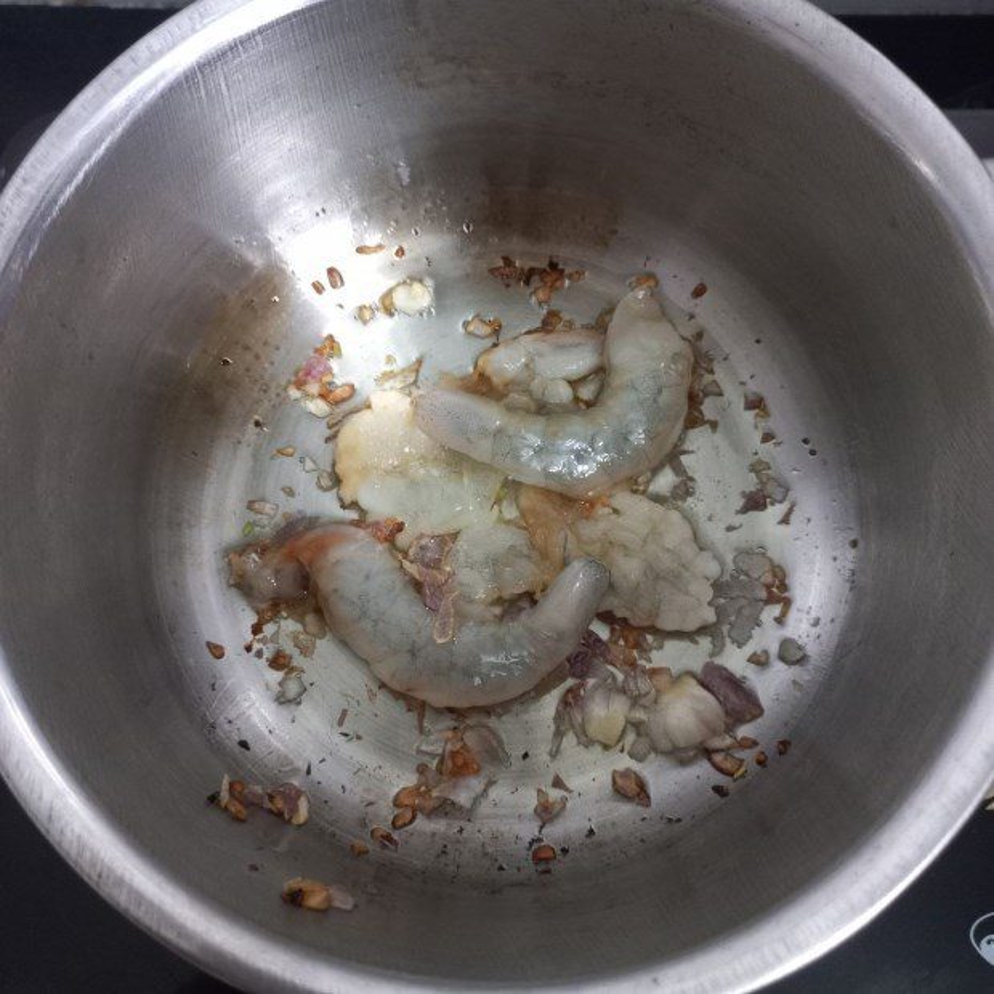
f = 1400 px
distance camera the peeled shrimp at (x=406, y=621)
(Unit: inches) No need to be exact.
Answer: Approximately 9 inches
